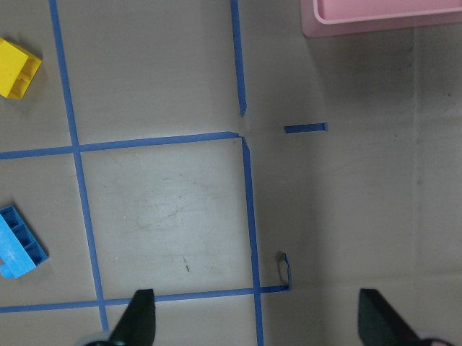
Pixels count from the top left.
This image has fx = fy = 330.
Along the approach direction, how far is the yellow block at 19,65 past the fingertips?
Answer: 285 mm along the approach axis.
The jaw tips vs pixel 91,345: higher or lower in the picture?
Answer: In the picture, the jaw tips appear higher than pixel 91,345.
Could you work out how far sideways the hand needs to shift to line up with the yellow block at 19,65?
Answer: About 287 mm left, I think.
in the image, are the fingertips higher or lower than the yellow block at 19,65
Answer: The fingertips are lower in the image.
